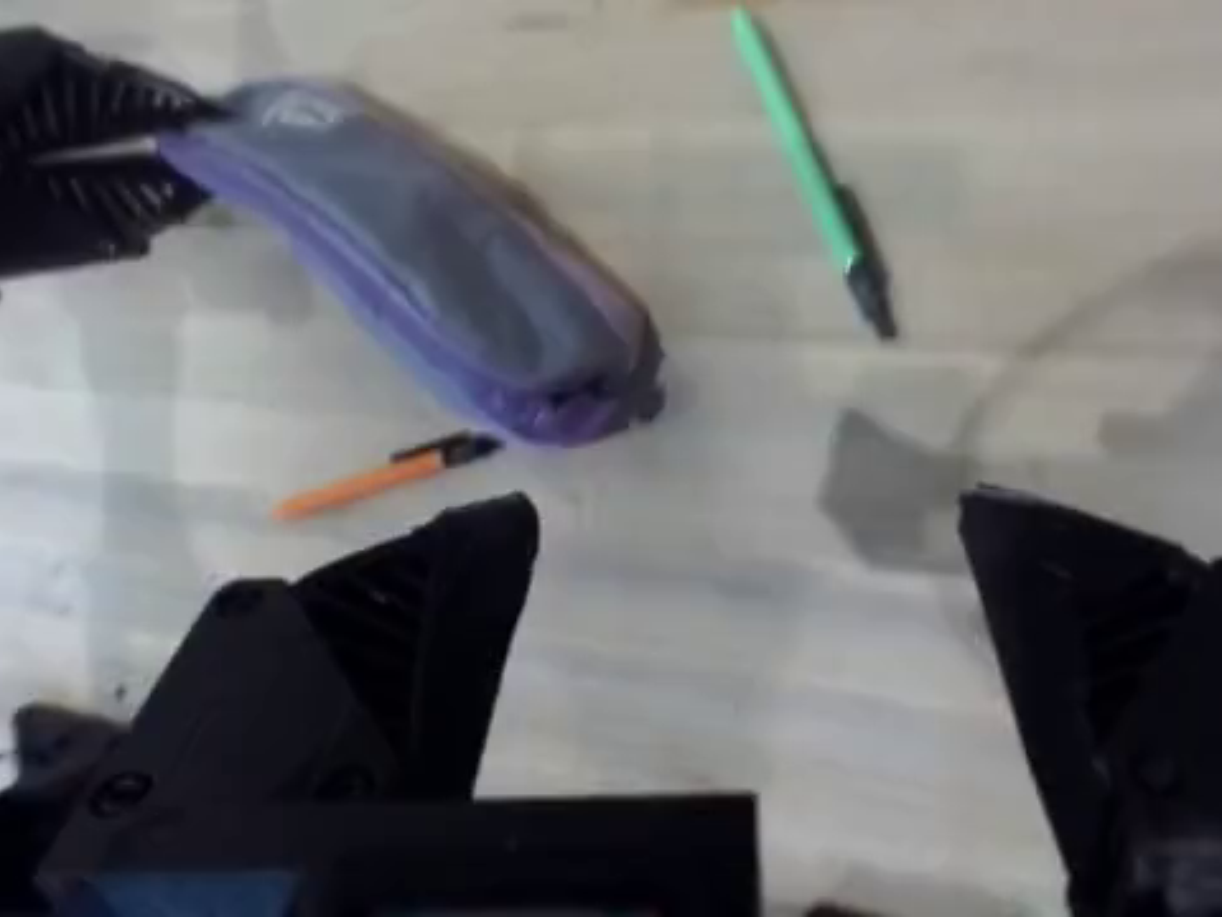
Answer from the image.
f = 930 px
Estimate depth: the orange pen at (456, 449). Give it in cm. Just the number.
43.1

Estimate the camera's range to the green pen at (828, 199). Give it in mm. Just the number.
356

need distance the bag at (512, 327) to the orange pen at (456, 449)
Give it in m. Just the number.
0.105

